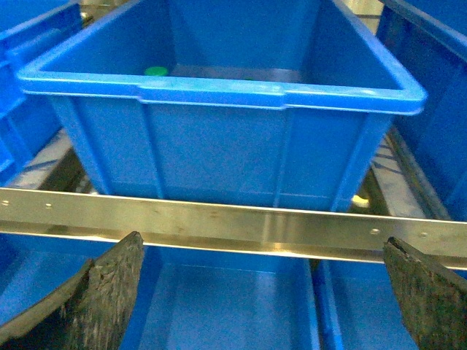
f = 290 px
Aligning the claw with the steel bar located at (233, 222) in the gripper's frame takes 0.008 metres left and 0.126 metres down.
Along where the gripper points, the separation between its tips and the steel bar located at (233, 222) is 0.168 metres.
